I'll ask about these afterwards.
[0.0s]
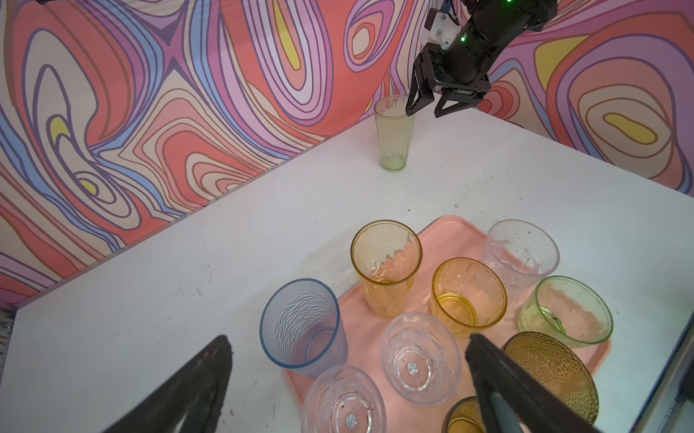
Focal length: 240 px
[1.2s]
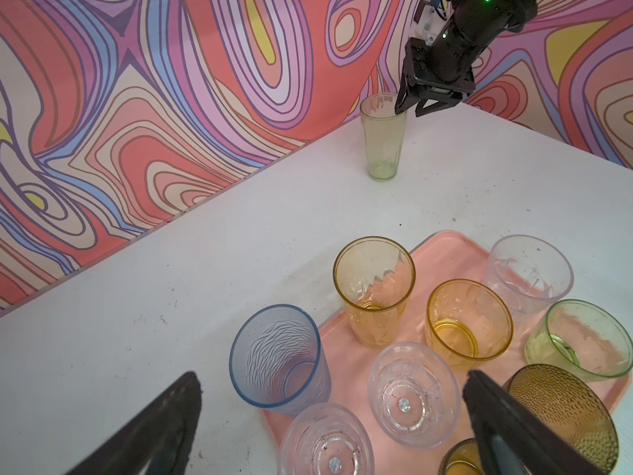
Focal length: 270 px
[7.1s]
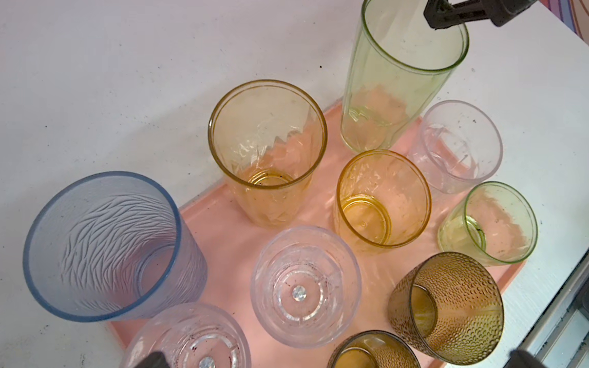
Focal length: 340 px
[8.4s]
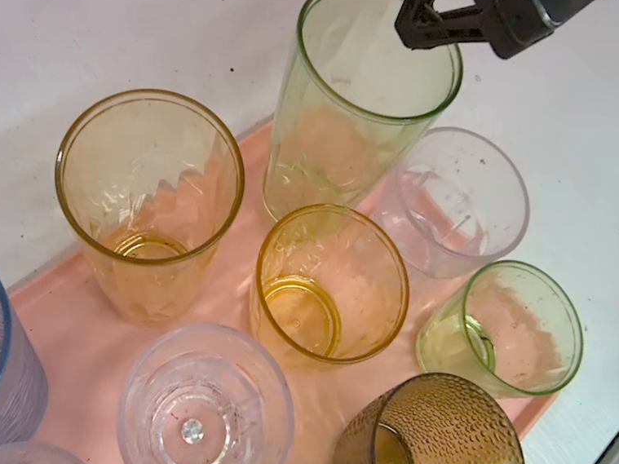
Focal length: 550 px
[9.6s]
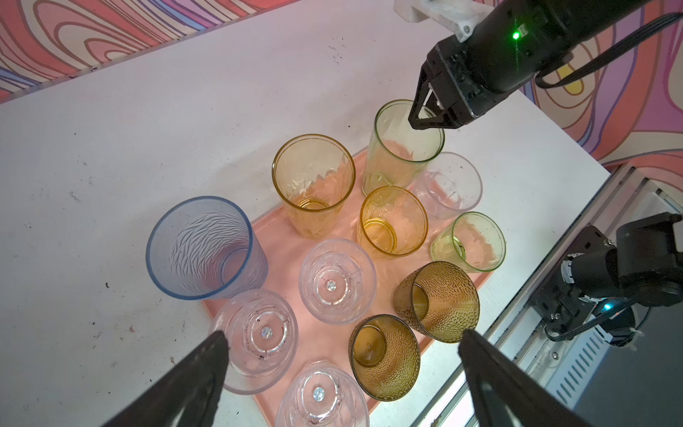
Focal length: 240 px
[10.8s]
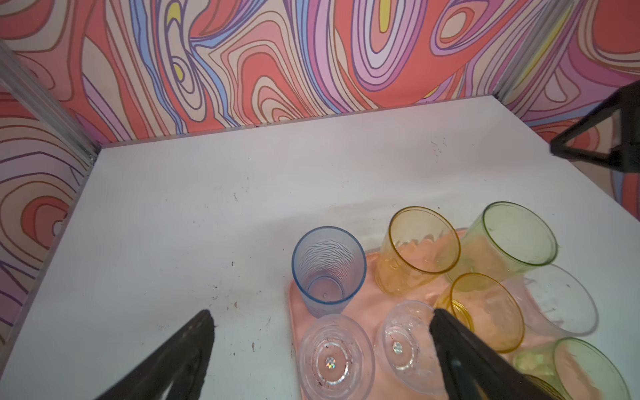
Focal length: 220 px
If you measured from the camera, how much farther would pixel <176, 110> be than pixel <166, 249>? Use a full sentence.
From the viewpoint, pixel <176, 110> is farther than pixel <166, 249> by approximately 0.157 m.
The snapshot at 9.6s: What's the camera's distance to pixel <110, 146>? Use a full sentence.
Looking through the camera, pixel <110, 146> is about 0.370 m away.
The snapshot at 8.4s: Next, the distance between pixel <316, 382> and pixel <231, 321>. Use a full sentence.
Taking depth into account, pixel <316, 382> and pixel <231, 321> are 0.066 m apart.
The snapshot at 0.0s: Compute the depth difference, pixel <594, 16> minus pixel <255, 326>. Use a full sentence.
Along the viewing axis, pixel <594, 16> lies beyond pixel <255, 326> by 0.073 m.
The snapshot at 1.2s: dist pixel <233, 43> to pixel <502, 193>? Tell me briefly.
Straight-line distance, pixel <233, 43> to pixel <502, 193>: 0.566 m.
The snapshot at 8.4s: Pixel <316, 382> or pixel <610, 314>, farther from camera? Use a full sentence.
Comparing pixel <316, 382> with pixel <610, 314>, the object at greater depth is pixel <610, 314>.
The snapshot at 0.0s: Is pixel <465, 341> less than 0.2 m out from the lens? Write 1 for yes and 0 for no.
0
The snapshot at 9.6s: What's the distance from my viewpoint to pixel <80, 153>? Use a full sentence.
The distance between the lens and pixel <80, 153> is 0.360 m.
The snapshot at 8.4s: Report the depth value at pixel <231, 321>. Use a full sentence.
Pixel <231, 321> sits 0.360 m from the camera.
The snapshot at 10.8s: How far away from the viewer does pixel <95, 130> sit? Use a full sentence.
The depth of pixel <95, 130> is 0.543 m.
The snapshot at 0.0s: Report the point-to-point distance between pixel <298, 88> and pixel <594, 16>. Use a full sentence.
Taking depth into account, pixel <298, 88> and pixel <594, 16> are 0.616 m apart.
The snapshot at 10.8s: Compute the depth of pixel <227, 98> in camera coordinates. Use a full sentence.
Pixel <227, 98> is at a depth of 0.567 m.
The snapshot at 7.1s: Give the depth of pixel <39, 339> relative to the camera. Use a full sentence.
Pixel <39, 339> appears at a camera distance of 0.326 m.
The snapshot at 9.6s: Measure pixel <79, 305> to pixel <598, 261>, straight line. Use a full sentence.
The actual distance between pixel <79, 305> and pixel <598, 261> is close to 0.676 m.
